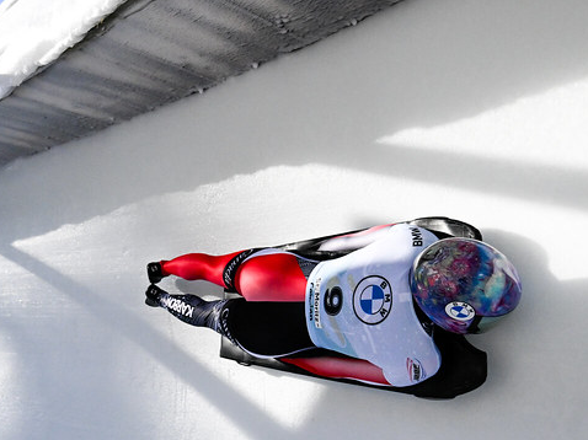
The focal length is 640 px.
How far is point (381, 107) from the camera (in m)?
2.196
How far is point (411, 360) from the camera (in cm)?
179.6
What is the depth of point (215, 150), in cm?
273.3
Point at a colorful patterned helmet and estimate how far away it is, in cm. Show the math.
Position in the image: (465, 285)
Edge pixels: (413, 274), (522, 295)
Size in pixels = √((522 − 413)² + (295 − 274)²) = 111 px
True size ≈ 28.2 cm
Depth = focal length × true size / size in pixels = 640 × 28.2 / 111 = 162.6 cm
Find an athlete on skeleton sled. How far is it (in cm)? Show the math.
Position in the image: (354, 304)
Edge pixels: (145, 299), (513, 306)
Size in pixels = √((513 − 145)² + (306 − 299)²) = 368 px
True size ≈ 109.3 cm
Depth = focal length × true size / size in pixels = 640 × 109.3 / 368 = 190.1 cm
